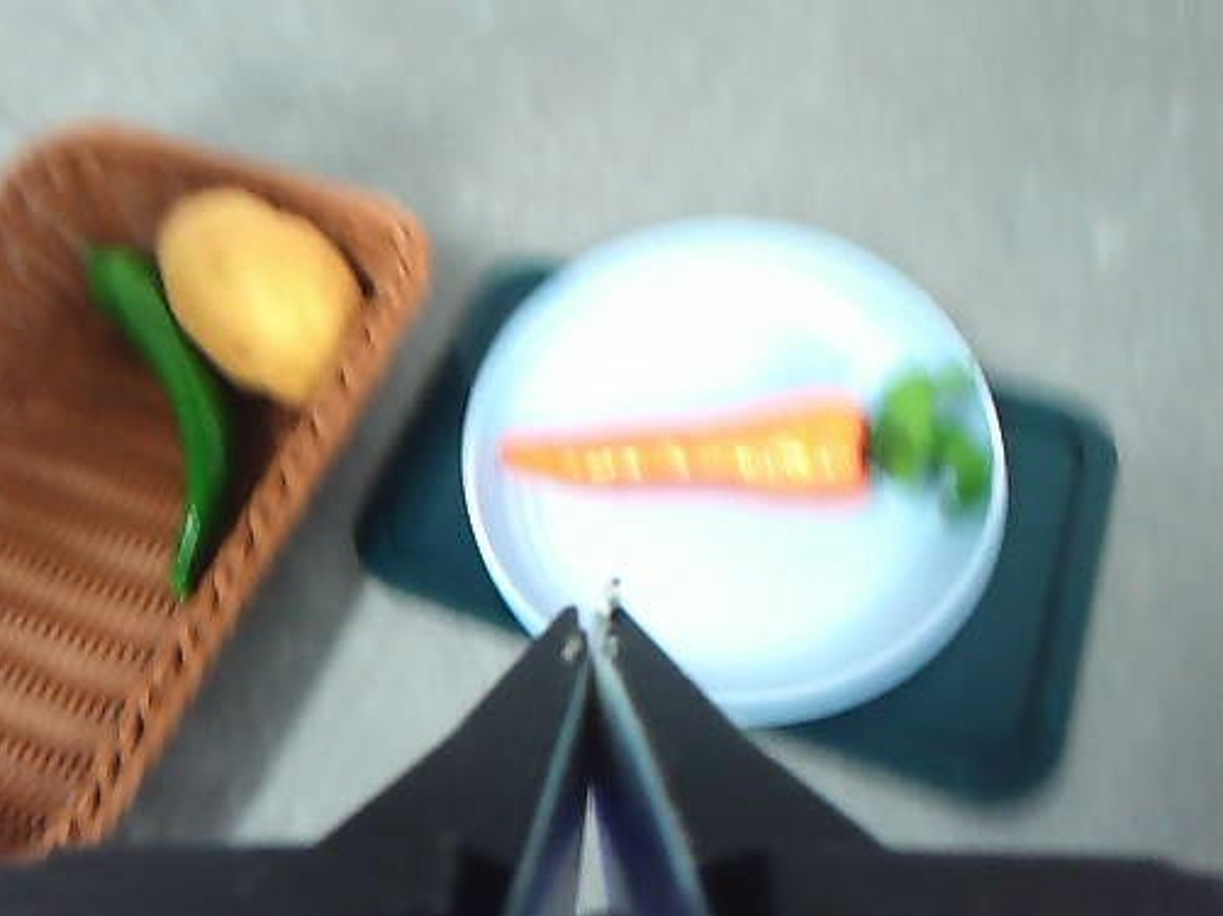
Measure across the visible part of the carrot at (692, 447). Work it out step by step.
True size: about 13.3 cm
Opposite edges: (503, 447), (866, 447)
Size in pixels = 866 - 503 = 363 px
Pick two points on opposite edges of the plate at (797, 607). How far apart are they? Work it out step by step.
True size: about 19.9 cm
Opposite edges: (490, 353), (992, 566)
Size in pixels = sqrt((992 - 490)^2 + (566 - 353)^2) = 545 px
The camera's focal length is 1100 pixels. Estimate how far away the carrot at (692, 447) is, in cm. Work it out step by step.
Depth = focal length * true size / size in pixels = 1100 * 13.3 / 363 = 40.3 cm
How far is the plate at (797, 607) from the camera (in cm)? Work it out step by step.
Depth = focal length * true size / size in pixels = 1100 * 19.9 / 545 = 40.2 cm
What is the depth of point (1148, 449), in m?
0.422
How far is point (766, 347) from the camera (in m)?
0.447
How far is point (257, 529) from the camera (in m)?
0.367
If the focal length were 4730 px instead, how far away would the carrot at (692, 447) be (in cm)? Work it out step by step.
Depth = focal length * true size / size in pixels = 4730 * 13.3 / 363 = 173.3 cm
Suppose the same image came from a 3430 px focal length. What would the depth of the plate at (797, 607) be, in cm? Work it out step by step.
Depth = focal length * true size / size in pixels = 3430 * 19.9 / 545 = 125.2 cm
